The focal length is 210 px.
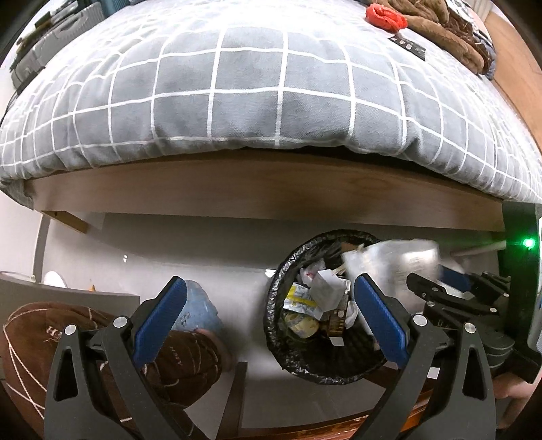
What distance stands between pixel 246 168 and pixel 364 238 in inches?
9.96

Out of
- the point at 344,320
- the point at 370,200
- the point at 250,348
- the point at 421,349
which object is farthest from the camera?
the point at 250,348

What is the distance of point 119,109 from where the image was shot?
0.393ft

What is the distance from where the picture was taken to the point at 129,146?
0.464 feet

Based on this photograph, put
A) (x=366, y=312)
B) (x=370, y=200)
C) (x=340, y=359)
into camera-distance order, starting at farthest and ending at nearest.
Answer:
1. (x=340, y=359)
2. (x=370, y=200)
3. (x=366, y=312)

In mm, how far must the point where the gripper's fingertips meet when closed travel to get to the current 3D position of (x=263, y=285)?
452

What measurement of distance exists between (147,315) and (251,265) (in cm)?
51.2

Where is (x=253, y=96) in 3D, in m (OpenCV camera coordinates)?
(-0.011, -0.084, 0.121)

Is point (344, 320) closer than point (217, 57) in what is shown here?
No

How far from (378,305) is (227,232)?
1.795 feet

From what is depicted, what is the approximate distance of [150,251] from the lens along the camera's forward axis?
571 millimetres

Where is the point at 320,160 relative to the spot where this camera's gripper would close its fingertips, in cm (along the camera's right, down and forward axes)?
(5.2, -9.7, 7.0)

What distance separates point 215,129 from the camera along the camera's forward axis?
134mm

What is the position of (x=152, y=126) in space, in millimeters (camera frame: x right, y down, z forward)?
(-90, -75, 131)

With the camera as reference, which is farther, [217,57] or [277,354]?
[277,354]

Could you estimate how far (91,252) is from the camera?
1.827 feet

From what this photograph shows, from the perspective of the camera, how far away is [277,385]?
0.471 meters

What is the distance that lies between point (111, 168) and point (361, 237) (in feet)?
1.307

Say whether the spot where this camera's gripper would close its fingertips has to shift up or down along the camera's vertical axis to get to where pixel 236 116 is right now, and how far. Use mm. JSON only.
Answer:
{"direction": "up", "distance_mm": 107}

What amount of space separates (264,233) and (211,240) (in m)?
0.157

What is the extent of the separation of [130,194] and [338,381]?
455mm

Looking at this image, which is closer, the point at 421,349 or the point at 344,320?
the point at 421,349

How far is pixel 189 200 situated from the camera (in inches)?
11.33

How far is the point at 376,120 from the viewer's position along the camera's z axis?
0.119 metres

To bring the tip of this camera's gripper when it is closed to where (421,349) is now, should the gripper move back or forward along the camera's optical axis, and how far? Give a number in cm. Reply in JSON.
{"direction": "back", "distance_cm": 8.4}

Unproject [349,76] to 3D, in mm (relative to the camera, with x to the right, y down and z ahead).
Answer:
(57, -105, 115)

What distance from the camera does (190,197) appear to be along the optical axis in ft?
0.910
